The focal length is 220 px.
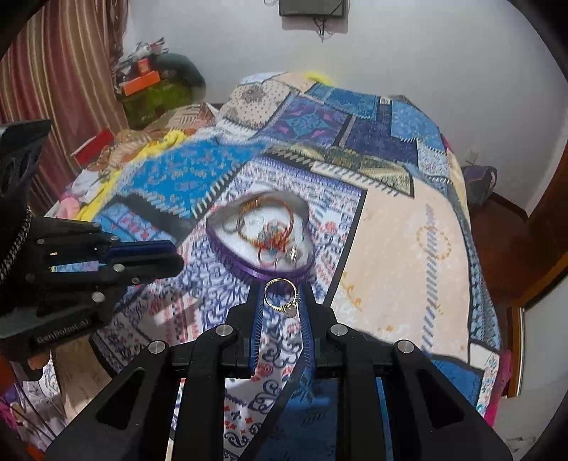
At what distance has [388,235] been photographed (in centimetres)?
23.1

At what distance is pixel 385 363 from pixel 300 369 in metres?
0.091

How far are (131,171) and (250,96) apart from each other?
41.9cm

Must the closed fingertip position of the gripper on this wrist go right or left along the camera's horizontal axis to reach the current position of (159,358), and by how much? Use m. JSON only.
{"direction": "left", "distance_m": 0.042}

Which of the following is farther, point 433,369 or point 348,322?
point 348,322

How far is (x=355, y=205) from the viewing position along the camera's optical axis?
261 mm

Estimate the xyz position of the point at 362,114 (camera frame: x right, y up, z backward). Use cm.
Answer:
(27.7, 39.0, -59.7)

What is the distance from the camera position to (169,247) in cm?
14.7

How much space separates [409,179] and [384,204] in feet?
0.330

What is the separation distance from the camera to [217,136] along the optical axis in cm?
47.6

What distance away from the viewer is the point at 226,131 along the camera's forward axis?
1.672ft

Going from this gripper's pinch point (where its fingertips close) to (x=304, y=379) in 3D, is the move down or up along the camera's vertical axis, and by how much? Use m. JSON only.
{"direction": "down", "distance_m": 0.064}

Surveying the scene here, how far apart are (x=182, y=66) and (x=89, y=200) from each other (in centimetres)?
128.9

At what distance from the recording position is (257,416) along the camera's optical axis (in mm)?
103

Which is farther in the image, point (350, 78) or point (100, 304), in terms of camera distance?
point (350, 78)

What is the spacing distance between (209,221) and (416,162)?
523 millimetres

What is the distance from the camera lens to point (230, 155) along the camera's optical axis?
36.0 centimetres

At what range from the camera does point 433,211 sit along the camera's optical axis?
0.858 ft

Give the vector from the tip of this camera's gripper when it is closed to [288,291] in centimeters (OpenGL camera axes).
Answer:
(0.9, -1.2, -5.4)

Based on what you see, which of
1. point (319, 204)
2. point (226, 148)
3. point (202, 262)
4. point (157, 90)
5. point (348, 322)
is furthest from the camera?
point (157, 90)

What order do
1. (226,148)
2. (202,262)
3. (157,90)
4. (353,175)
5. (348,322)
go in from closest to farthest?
(348,322) < (202,262) < (353,175) < (226,148) < (157,90)

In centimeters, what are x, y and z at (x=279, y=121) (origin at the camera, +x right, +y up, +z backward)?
(0.7, 30.9, -54.4)

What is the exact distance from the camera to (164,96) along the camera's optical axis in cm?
124.8

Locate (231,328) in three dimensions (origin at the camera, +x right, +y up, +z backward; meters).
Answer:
(-0.017, -0.036, -0.078)

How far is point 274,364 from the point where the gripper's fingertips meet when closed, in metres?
0.057

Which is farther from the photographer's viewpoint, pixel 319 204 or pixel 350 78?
pixel 350 78

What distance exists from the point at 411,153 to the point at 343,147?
8.43 inches
